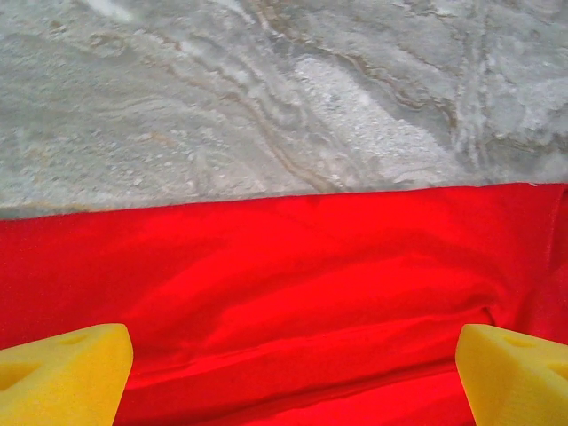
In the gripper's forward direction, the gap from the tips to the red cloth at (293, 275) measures 13.4 cm.
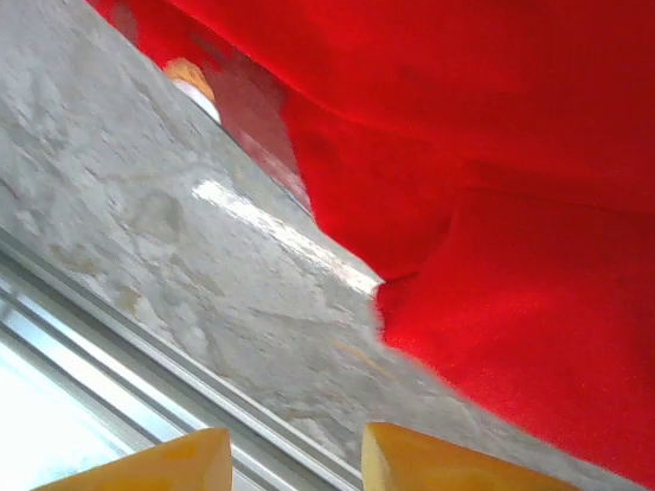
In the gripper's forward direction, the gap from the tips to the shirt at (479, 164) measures 10.8 cm.
